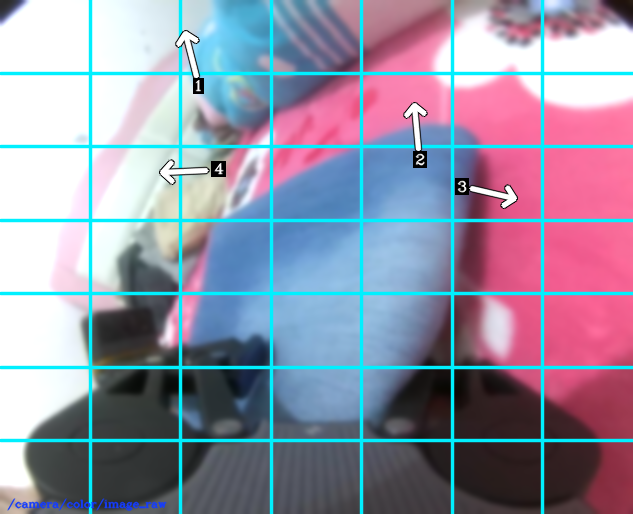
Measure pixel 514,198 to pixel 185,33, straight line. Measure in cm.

185.7 cm

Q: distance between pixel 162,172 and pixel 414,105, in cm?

115.5 cm

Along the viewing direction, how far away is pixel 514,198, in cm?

10.5 cm

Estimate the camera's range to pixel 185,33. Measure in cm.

113.4 cm

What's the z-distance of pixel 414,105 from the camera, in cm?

19.8 cm

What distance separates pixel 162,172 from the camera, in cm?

106.5 cm

